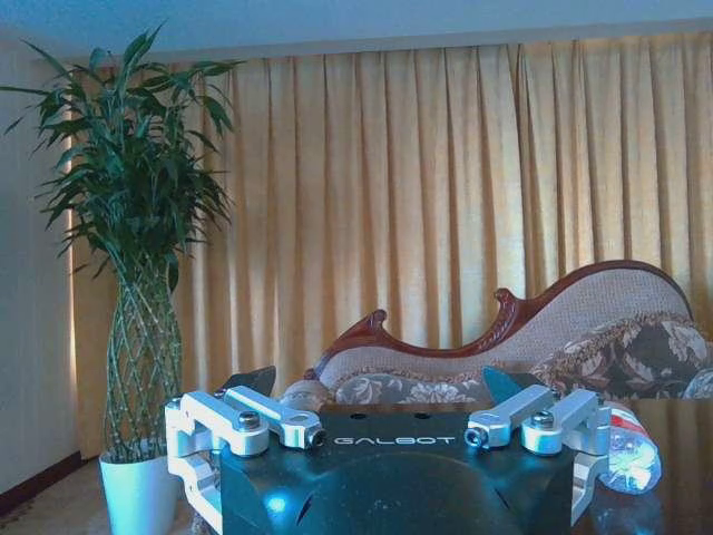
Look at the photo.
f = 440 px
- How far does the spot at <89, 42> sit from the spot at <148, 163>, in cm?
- 97cm.
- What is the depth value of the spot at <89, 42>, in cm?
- 222cm.
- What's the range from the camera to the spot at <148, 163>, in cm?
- 180cm.
